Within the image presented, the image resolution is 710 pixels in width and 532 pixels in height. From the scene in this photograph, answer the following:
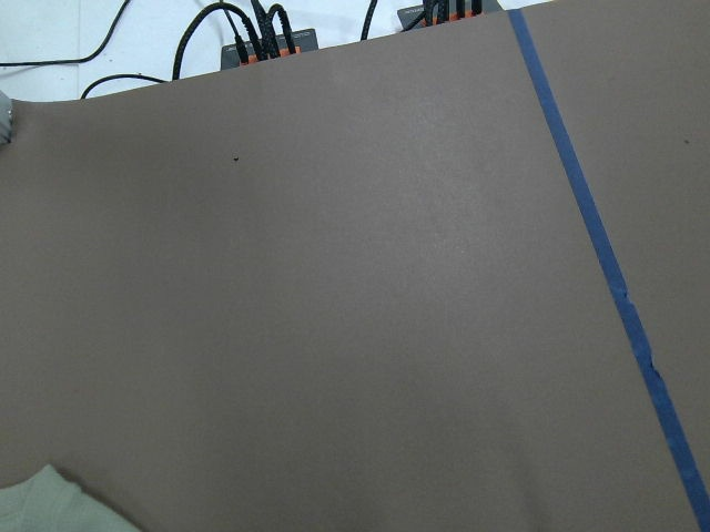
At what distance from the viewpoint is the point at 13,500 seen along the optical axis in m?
0.28

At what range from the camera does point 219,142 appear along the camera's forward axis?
35.8 cm

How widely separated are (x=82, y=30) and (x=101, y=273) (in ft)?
1.19

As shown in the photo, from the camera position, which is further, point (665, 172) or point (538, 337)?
point (665, 172)

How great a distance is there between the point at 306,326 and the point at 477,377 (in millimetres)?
103

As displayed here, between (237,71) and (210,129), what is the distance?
0.171ft

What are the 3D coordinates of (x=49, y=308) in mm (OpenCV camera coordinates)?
(-194, 28, 324)

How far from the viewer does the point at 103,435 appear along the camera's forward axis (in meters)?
0.29

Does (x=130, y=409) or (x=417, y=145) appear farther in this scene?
(x=417, y=145)

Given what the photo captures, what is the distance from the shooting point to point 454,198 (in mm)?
329

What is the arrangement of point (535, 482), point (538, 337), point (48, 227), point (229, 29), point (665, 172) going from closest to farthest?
point (535, 482), point (538, 337), point (665, 172), point (48, 227), point (229, 29)

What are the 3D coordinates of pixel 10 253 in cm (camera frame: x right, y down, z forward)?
(-23.0, -0.7, 34.0)

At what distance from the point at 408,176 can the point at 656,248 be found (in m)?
0.16

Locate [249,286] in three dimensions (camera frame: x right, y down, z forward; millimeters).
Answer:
(-67, 14, 319)

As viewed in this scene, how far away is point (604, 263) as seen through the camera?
12.06 inches

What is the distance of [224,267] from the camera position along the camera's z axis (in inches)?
12.79

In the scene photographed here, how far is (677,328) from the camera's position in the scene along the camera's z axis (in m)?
0.29

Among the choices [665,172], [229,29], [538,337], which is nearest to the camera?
[538,337]

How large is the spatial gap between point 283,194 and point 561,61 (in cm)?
21.6

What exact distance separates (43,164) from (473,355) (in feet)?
1.05

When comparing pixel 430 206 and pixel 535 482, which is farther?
pixel 430 206

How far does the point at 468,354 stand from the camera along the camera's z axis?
0.29 meters

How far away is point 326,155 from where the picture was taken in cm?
34.8
